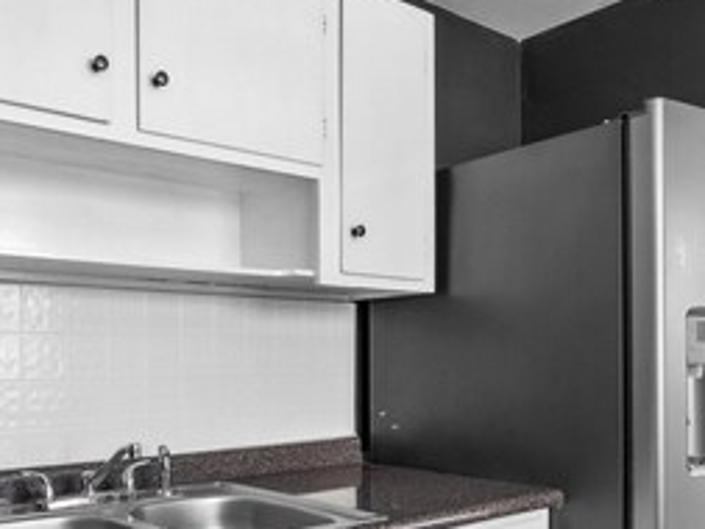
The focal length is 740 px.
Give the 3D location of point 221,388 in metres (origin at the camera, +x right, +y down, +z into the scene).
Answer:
(-0.37, 0.35, 2.05)

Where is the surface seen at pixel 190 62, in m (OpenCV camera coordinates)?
(-0.36, -0.43, 1.63)

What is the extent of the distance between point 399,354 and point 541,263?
52 centimetres

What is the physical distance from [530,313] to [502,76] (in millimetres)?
1403

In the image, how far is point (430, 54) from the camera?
2294 mm

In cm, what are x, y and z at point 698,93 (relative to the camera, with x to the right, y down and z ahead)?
(102, -51, 284)

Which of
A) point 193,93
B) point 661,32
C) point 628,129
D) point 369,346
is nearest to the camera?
point 193,93

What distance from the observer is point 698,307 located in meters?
1.97

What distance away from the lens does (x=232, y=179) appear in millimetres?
1932

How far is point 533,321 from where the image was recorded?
6.73ft

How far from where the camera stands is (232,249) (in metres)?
2.06

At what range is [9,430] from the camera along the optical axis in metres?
1.54

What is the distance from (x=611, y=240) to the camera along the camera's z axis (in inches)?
76.3

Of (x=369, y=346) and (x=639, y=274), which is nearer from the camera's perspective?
(x=639, y=274)

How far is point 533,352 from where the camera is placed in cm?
204

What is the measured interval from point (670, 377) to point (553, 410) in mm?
259

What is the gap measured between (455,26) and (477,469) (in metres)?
1.63

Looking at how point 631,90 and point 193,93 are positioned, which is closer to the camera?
point 193,93

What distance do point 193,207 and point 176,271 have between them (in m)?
0.37

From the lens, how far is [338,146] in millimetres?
1965

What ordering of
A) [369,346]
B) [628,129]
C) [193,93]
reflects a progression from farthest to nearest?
[369,346]
[628,129]
[193,93]

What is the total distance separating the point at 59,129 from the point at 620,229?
127 centimetres

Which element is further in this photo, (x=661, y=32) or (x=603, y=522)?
(x=661, y=32)
